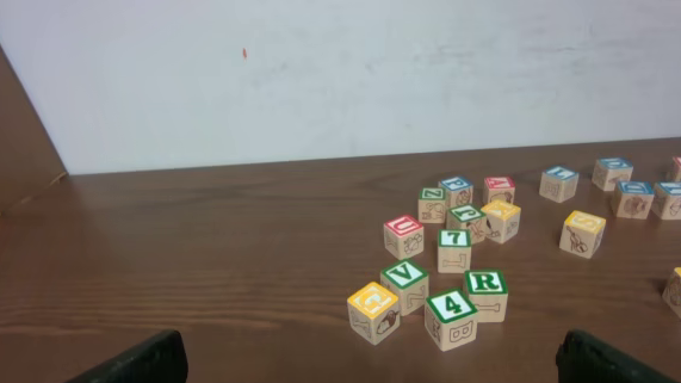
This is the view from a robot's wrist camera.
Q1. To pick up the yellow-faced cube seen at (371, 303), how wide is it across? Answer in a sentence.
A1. It's about 44 millimeters across.

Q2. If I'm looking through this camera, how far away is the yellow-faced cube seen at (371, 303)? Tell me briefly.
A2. About 296 millimeters.

